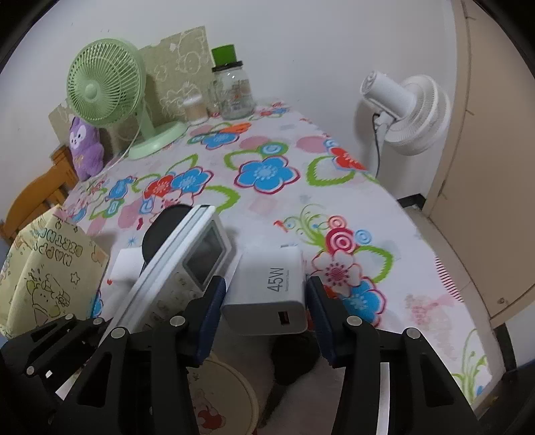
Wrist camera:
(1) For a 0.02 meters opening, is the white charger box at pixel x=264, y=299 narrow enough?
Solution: nope
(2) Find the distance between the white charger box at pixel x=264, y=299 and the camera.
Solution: Looks like 3.9 inches.
